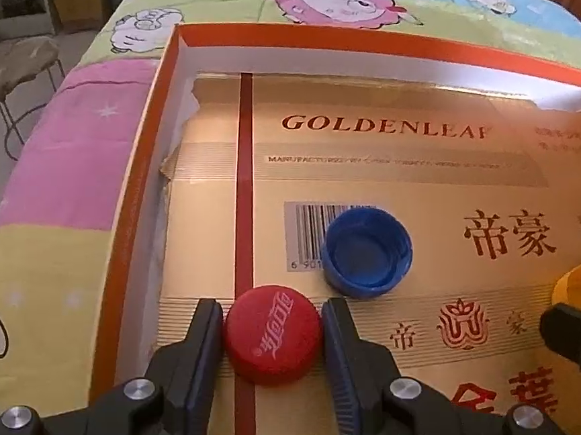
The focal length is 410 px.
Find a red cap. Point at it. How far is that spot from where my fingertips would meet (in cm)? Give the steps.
Where the fingertips would meet: pixel (274, 311), depth ≈ 13.1 cm
Red cap: pixel (273, 334), depth ≈ 11.4 cm
Ahead = object depth - fingertip depth = 11.4 - 13.1 = -1.7 cm
Right of the fingertips ≈ 0.0 cm
Down from the fingertips ≈ 0.2 cm
Total distance = sqrt(ahead^2 + right^2 + down^2) = sqrt((-1.7)^2 + 0.0^2 + 0.2^2) = 1.7 cm
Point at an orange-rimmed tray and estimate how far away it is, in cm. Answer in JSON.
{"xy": [145, 165], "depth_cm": 14.6}
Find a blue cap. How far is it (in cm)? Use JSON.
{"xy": [368, 250], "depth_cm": 13.9}
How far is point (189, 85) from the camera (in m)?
0.21
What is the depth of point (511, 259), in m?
0.15
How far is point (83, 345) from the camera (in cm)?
12.0
